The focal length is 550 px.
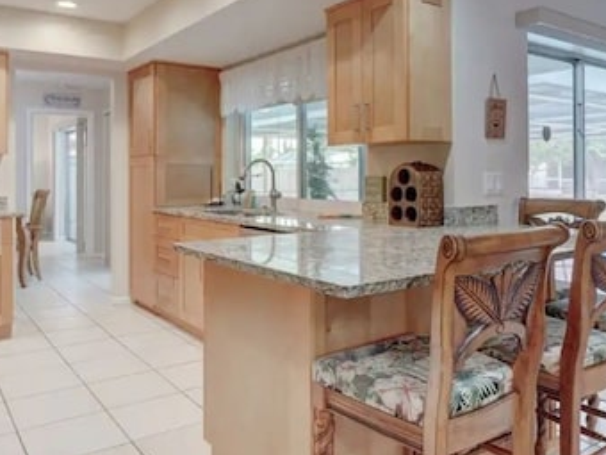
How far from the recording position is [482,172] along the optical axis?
2972 millimetres

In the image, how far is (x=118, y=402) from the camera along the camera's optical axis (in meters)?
3.02

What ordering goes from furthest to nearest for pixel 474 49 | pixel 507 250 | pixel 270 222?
pixel 270 222, pixel 474 49, pixel 507 250

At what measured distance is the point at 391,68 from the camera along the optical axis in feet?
8.88

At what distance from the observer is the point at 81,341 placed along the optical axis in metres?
4.10

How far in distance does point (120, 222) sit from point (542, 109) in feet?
12.5

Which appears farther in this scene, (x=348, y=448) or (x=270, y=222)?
(x=270, y=222)

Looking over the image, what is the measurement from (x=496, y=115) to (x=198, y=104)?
282 cm

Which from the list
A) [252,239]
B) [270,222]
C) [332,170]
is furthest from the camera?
[332,170]

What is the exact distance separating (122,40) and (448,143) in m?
3.13

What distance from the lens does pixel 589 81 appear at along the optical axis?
425 cm

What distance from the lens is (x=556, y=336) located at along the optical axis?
6.16 feet

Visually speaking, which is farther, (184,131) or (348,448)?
(184,131)

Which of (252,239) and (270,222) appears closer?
(252,239)

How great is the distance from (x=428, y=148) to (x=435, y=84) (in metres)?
0.37

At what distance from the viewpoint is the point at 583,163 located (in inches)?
168

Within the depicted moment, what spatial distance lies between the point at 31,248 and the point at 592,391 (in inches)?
241

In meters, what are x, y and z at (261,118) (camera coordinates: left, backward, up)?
(0.38, -4.89, 0.99)

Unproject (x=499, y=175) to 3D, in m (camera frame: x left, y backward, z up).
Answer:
(-1.09, -3.05, 0.30)

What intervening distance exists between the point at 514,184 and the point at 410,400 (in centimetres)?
204

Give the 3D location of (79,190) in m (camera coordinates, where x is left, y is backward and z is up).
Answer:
(3.46, -8.50, 0.61)

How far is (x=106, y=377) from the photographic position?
3.38 meters

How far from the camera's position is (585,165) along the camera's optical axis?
14.1 ft
